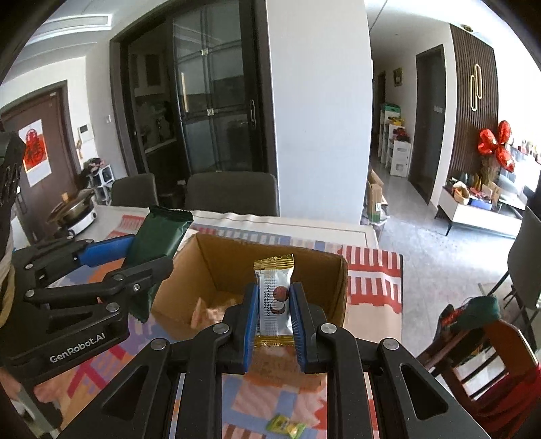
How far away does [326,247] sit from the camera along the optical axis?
0.490 m

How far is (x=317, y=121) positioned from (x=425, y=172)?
2190mm

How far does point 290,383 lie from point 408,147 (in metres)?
3.473

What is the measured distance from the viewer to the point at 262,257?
29.7 centimetres

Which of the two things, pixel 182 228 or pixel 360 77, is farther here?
pixel 360 77

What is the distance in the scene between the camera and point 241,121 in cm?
128.9

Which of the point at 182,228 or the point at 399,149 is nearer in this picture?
the point at 182,228

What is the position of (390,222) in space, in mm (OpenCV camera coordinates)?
(1154, -102, 1839)

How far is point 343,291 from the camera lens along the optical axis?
0.739 ft

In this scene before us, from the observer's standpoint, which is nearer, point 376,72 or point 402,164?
point 402,164

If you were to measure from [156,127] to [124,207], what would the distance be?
2.264 meters

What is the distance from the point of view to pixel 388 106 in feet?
9.186

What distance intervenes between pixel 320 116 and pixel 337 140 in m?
0.176

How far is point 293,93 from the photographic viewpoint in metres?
1.015

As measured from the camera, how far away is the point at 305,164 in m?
1.266

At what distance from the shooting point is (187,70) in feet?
3.637

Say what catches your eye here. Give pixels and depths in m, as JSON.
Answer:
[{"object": "white-and-gold candy wrapper", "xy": [275, 297], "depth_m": 0.112}]

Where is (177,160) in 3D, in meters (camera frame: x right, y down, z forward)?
(-1.232, -0.923, 2.370)
